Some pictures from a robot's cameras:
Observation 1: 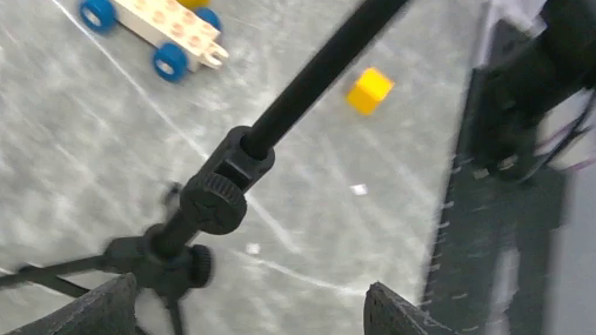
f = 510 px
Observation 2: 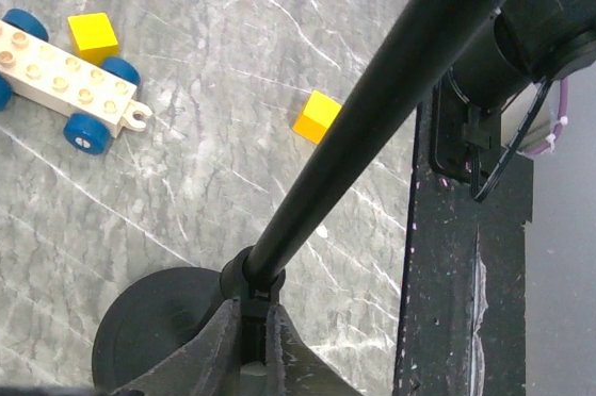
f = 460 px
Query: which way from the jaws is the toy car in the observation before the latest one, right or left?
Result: Left
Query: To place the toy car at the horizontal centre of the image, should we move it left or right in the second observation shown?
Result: Right
